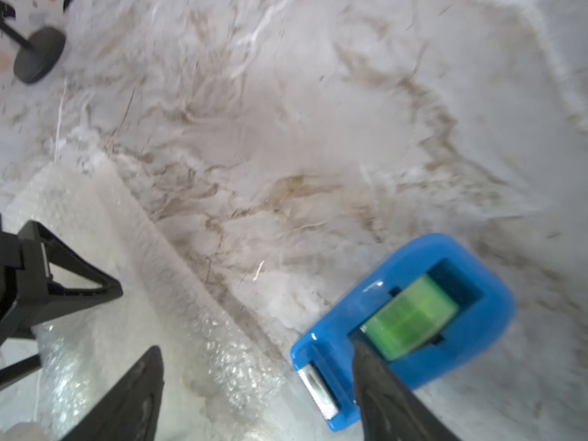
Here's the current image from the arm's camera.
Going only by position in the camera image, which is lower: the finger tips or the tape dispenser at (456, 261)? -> In the camera image, the finger tips appear lower than the tape dispenser at (456, 261).
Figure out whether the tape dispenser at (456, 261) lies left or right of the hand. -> Right.
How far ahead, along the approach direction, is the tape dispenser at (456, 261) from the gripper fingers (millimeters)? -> 42 millimeters forward.
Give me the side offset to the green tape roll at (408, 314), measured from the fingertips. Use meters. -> 0.070 meters right, approximately.
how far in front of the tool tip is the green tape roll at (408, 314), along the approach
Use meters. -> Roughly 0.024 meters ahead of the tips.
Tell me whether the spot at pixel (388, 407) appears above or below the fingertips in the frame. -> In the frame, the spot at pixel (388, 407) is below the fingertips.
